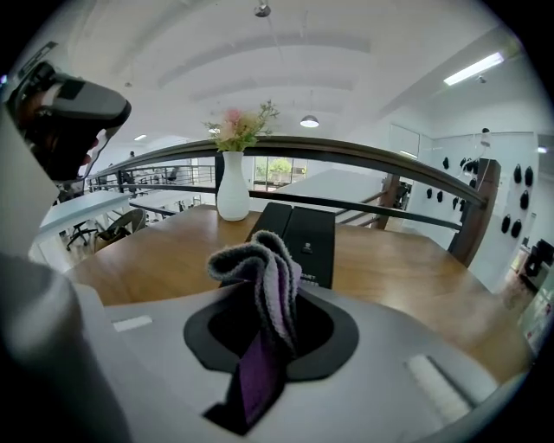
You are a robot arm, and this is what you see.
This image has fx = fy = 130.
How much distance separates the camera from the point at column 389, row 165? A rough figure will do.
42 cm

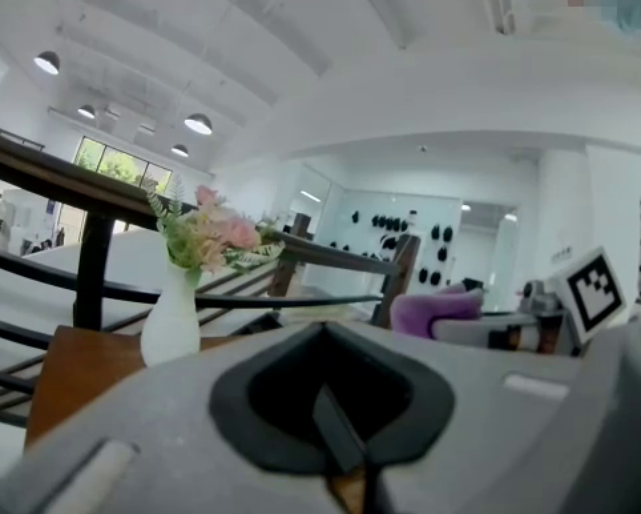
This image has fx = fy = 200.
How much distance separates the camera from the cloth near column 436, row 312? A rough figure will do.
19 cm

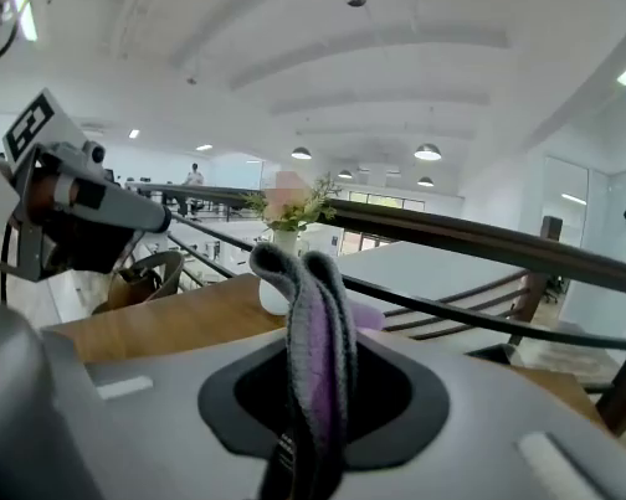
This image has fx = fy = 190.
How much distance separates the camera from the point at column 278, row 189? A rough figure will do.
32 cm

